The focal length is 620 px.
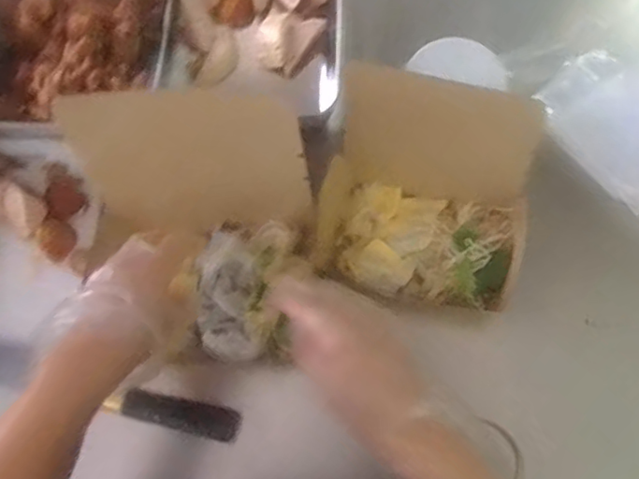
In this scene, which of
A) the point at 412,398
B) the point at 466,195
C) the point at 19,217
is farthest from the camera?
the point at 19,217

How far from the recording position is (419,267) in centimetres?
60.3

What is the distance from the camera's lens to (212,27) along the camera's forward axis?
73.9 centimetres

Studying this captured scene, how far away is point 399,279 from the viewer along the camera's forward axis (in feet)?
1.964

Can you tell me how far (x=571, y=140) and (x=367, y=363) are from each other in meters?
0.374

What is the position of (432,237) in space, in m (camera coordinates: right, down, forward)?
(0.110, -0.002, 0.598)

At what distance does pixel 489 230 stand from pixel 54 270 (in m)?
0.440

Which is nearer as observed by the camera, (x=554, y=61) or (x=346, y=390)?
(x=346, y=390)

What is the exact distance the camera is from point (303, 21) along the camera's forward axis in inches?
28.29

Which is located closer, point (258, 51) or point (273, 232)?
point (273, 232)

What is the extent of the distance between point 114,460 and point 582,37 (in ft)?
2.293

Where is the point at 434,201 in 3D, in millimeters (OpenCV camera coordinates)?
(118, -39, 631)

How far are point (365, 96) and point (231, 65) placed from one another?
0.204 meters

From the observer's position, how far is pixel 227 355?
0.597 meters

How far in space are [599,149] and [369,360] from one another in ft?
1.249

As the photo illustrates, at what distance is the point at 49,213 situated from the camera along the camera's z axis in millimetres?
677

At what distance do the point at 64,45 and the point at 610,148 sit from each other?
59.7 cm

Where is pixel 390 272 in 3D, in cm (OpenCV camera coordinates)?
(6.9, 3.2, 59.8)

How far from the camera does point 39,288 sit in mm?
657

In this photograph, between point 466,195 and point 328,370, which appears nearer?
point 328,370

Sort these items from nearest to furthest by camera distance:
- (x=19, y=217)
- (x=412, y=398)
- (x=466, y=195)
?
(x=412, y=398) < (x=466, y=195) < (x=19, y=217)

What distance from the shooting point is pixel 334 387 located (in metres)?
0.425

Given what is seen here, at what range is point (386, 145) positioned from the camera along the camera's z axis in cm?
61.5
